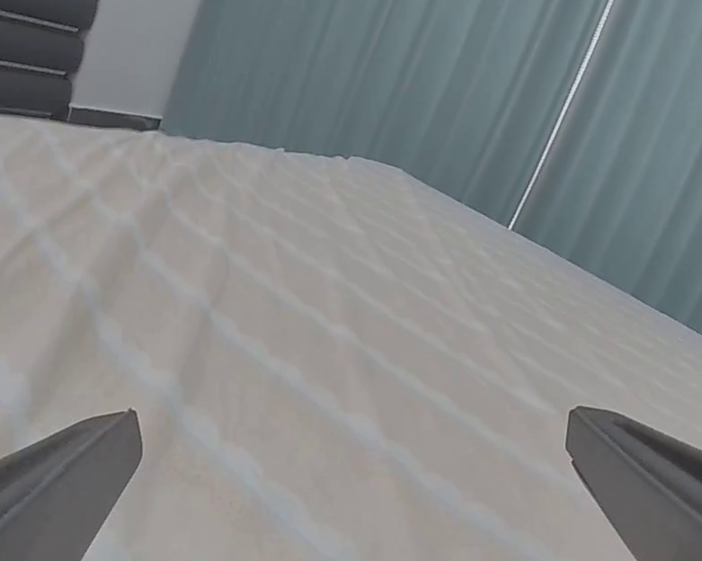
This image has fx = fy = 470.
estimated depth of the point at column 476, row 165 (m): 1.392
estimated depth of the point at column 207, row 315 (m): 0.302
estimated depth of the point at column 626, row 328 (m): 0.682
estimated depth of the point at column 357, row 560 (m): 0.191
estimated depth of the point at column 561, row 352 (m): 0.492
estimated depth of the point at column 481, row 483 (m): 0.263
